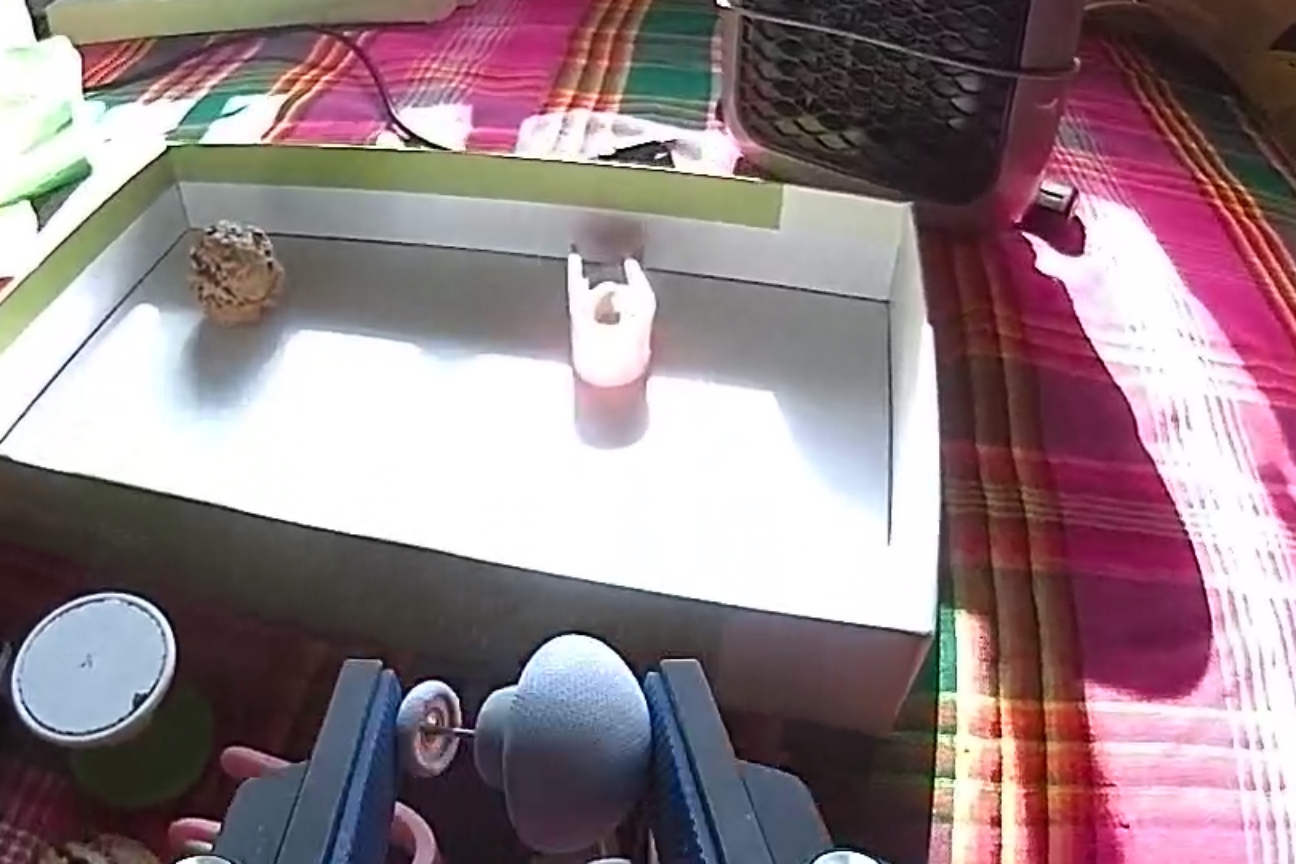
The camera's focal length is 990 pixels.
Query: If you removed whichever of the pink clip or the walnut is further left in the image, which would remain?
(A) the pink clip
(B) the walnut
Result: (A) the pink clip
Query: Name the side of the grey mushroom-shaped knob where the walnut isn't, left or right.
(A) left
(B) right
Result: (B) right
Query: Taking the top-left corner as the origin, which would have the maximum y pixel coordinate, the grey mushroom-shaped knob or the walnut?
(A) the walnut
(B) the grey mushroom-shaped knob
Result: (B) the grey mushroom-shaped knob
